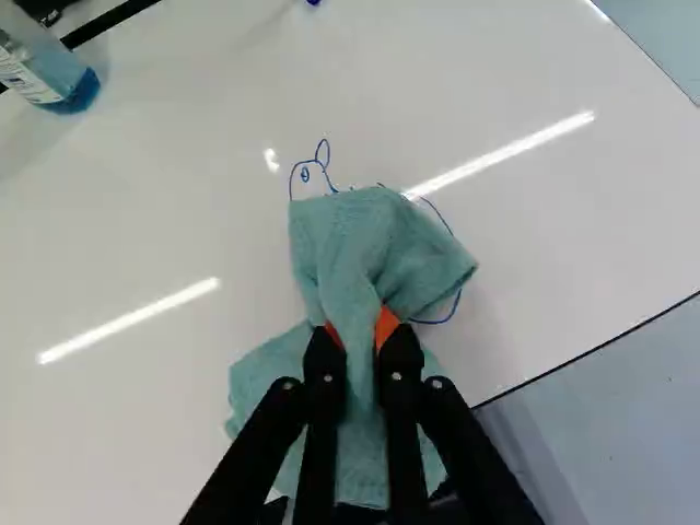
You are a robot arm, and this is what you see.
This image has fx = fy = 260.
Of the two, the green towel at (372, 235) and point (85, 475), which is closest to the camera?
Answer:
The green towel at (372, 235).
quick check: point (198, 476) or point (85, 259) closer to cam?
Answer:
Point (198, 476).
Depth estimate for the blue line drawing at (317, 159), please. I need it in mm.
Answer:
257 millimetres.
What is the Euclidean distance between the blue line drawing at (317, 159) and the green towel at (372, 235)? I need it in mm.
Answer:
146 millimetres.
